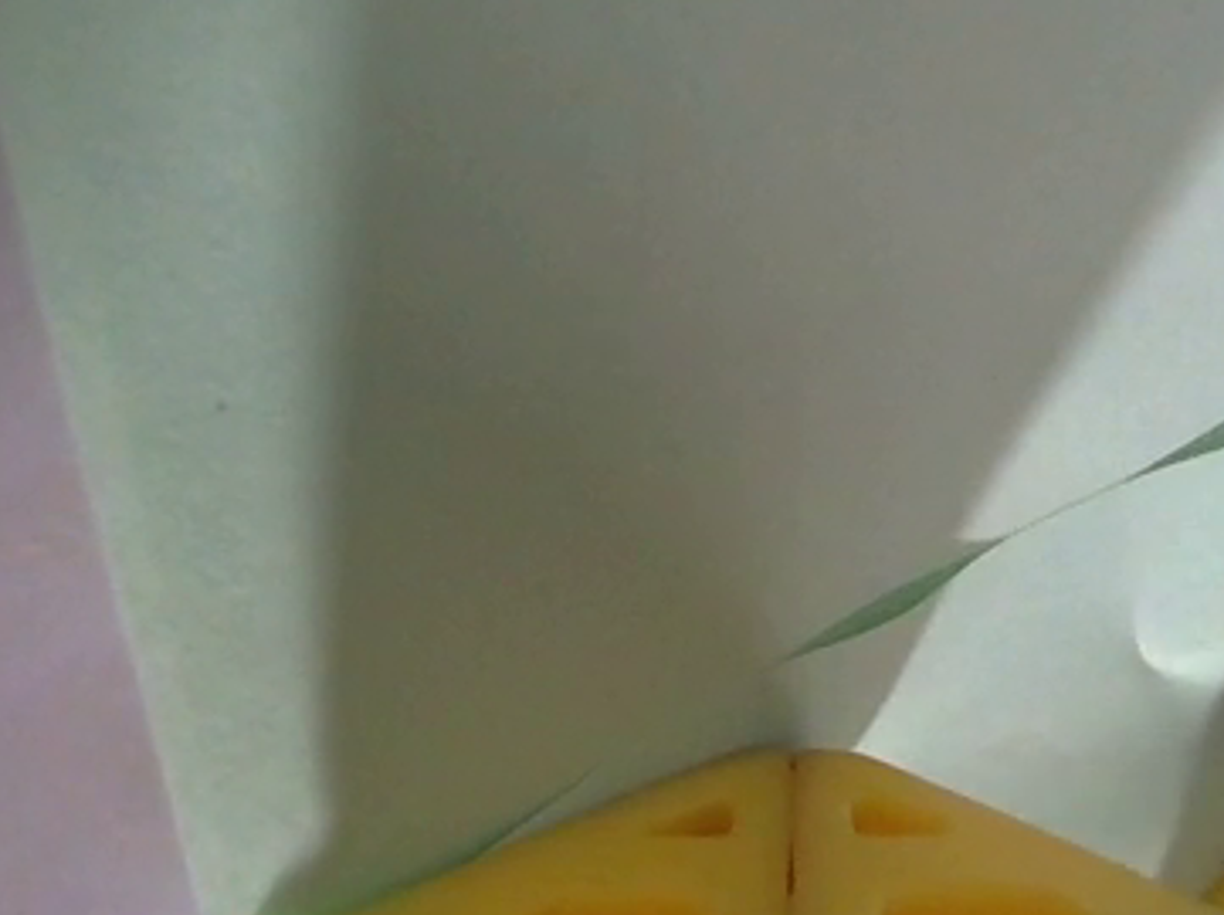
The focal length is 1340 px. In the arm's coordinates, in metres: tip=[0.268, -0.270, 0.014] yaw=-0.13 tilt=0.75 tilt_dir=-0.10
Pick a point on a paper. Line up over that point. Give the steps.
Paper: at (700, 49)
Going straight down, the gripper lands at: (774, 808)
Error right in the image ≈ -0.006 m
Error up in the image ≈ 0.055 m
Image right, in the arm's axes = (cos(yaw), sin(yaw)) = (cos(-0.13), sin(-0.13)) = (0.992, -0.130)
Image up, in the arm's axes = (-sin(yaw), cos(yaw)) = (0.130, 0.992)
Move = error right * image right + error up * image up = -0.006 * (0.992, -0.130) + 0.055 * (0.130, 0.992) = (0.001, 0.055) m
New position = tip + move = (0.268, -0.270) + (0.001, 0.055) = (0.269, -0.215) m
Length of the move = sqrt(0.001^2 + 0.055^2) = 0.055 m
Already lined up (within 0.02 m)? 0.055 >= 0.02, so no
